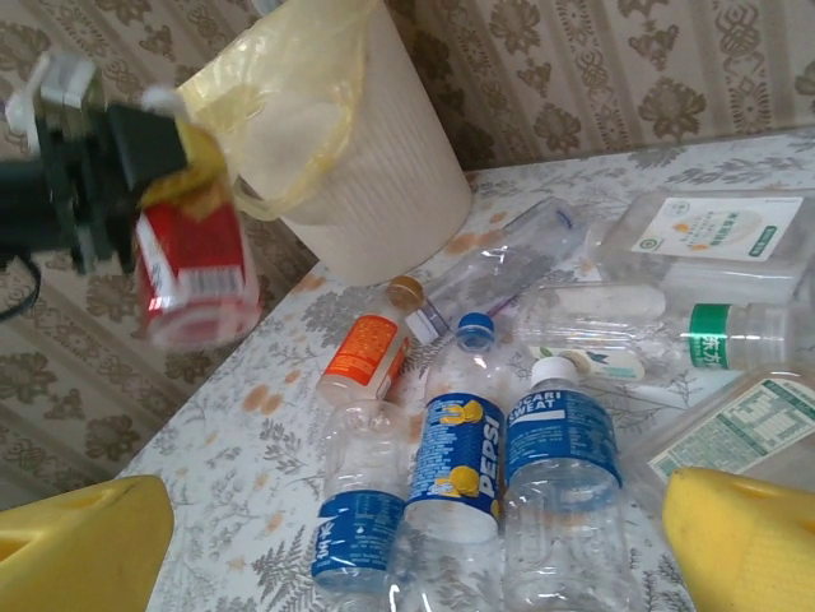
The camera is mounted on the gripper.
The squarish bottle @ <567, 553> is to the right of the end effector, true? Yes or no? yes
From the hand camera, give the squarish bottle @ <567, 553>'s vertical offset from the gripper centerline. Use mm. No need to be exact. Number only. Use signs: + is down. 129
Does the blue-labelled bottle @ <453, 504> lie left or right of the jaws? right
What is the depth gap between the gripper fingertips and the blue-labelled bottle @ <453, 504>, along the approach direction only in mm? No need to be exact. Number only. 139
From the tips of the fingers, how far forward along the approach axis is the squarish bottle @ <567, 553> in mm? No need to be exact. Number only. 88
